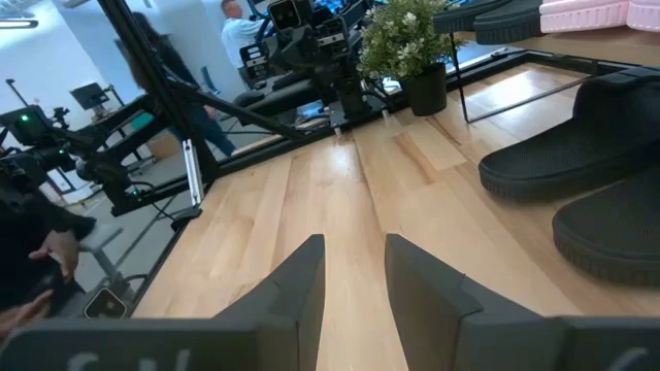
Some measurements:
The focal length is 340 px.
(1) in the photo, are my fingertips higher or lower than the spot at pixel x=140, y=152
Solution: Lower
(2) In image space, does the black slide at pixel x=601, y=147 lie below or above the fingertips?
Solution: Above
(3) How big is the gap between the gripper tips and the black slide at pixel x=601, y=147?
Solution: 0.327 metres
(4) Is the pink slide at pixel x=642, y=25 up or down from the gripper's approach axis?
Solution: Up
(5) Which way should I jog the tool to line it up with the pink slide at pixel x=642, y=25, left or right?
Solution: Right
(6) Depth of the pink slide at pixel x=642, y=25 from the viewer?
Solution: 0.193 metres
